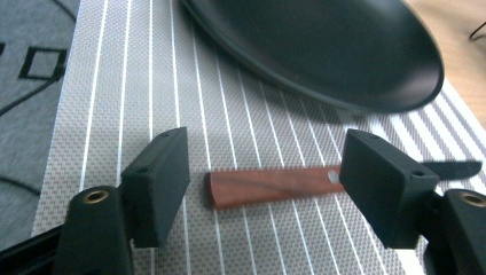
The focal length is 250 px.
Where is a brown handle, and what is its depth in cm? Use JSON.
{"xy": [240, 188], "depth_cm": 10.3}
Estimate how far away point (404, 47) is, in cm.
20.4
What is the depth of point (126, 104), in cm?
12.0
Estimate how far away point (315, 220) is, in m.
0.12
